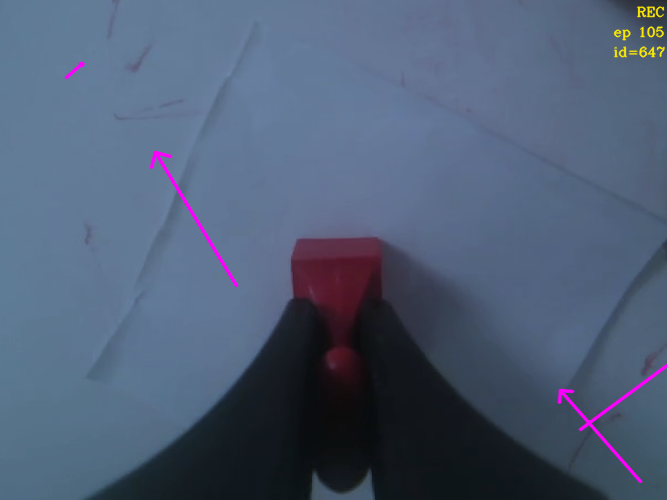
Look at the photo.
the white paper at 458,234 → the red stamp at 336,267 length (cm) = 3
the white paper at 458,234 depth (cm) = 13
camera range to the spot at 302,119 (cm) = 13
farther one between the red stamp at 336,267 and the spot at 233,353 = spot at 233,353
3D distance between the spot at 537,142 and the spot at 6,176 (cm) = 13
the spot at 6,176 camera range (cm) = 13
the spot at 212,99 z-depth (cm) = 13
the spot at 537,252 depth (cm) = 13
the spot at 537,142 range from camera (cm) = 12
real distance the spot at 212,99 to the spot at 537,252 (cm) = 8
